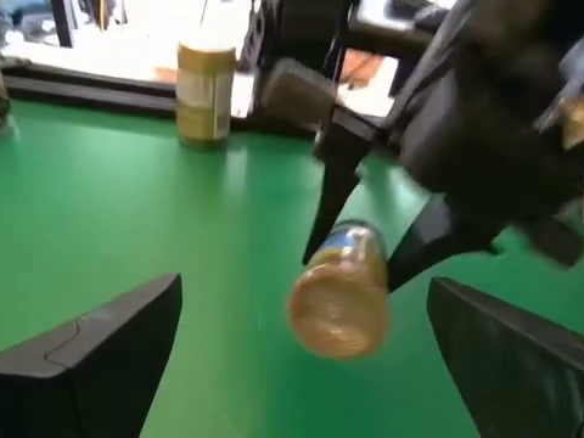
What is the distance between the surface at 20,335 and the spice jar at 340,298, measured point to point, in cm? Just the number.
20.3
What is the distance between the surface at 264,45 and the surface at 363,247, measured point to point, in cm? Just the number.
28.8
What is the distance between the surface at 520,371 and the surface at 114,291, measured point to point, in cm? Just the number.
26.2
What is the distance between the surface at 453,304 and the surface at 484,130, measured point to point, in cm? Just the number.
7.7
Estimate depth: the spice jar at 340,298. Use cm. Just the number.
18.5
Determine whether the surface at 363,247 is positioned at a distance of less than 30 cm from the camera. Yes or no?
Yes.
